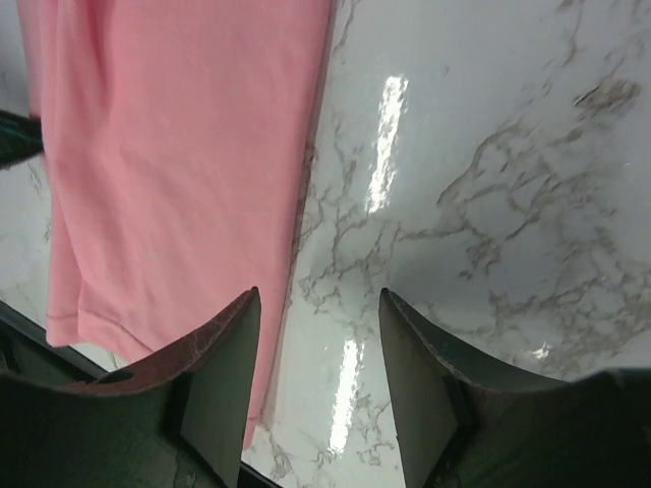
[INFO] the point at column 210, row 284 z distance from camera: 20.1 centimeters
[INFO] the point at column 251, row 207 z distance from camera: 17.0 centimeters
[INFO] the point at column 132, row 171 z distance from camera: 19.1 centimeters
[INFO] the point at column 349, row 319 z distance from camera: 16.6 centimeters
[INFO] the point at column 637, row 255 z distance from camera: 10.9 centimeters
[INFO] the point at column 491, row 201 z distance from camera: 12.3 centimeters
